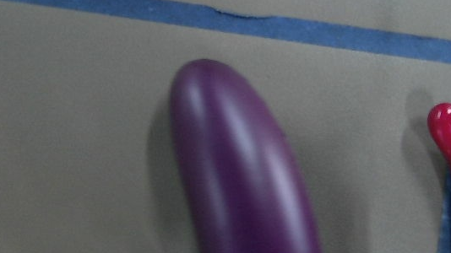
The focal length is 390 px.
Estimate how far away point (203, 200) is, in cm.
14.5
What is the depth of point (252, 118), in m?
0.148
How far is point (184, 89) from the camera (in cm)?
15.3
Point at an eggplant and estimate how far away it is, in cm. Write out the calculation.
Location: (257, 233)
Opposite edges: (188, 201), (300, 174)
Size in the image = sqrt((300 - 188)^2 + (201 - 174)^2) = 115 px
Physical size ≈ 4.4 cm
Distance from the camera = focal length * physical size / size in the image = 390 * 4.4 / 115 = 14.9 cm
